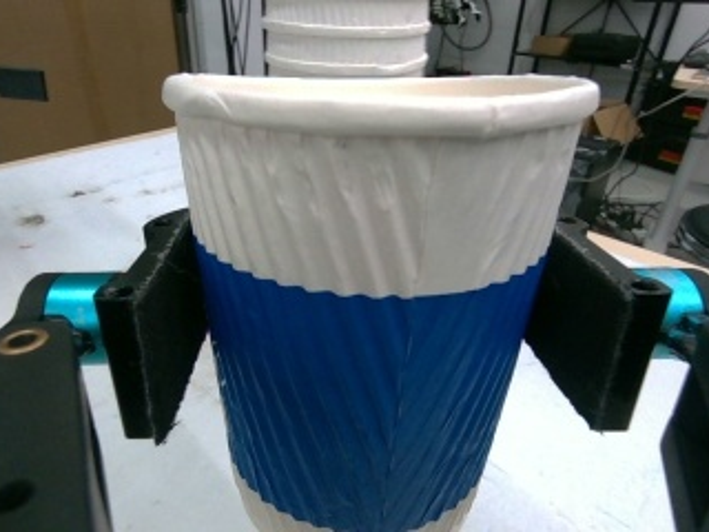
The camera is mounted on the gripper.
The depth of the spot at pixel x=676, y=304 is 82 mm.
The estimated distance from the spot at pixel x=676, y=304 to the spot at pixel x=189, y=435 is 222 mm.
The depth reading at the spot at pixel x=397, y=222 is 61 mm.
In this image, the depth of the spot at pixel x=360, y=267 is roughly 64 mm.
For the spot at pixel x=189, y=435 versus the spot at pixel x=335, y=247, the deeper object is the spot at pixel x=189, y=435.
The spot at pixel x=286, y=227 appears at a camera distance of 64 mm.
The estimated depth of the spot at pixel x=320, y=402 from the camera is 76 mm.
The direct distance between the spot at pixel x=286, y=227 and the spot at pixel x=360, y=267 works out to 11 mm.
